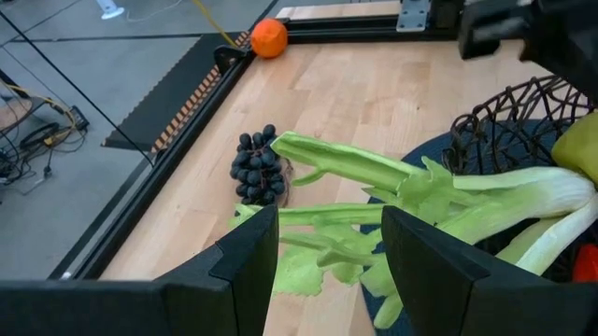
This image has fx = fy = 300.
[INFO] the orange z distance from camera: 57.4 centimeters
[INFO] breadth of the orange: 7.1 centimeters
